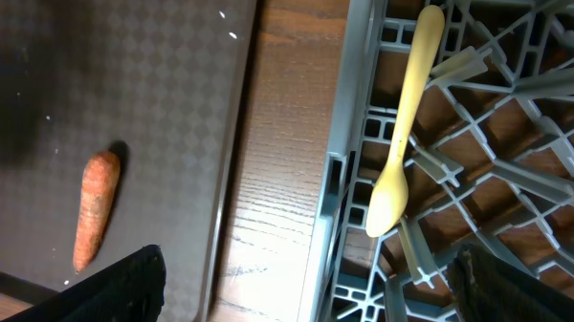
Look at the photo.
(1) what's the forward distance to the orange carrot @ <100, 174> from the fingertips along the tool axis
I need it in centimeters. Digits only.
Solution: 15.9
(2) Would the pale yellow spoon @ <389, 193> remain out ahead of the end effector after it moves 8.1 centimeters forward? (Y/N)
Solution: Y
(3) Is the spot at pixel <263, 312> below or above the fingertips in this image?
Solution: below
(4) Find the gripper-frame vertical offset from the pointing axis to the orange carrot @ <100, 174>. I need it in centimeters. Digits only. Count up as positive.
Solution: -5.1
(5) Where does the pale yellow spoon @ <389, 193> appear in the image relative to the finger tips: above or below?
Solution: above
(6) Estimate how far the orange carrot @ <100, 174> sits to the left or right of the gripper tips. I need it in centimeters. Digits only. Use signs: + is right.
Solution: -17.3
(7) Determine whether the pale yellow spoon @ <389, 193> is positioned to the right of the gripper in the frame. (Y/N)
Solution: Y
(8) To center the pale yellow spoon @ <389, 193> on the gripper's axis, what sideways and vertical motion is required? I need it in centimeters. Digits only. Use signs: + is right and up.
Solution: 5.8, -3.8
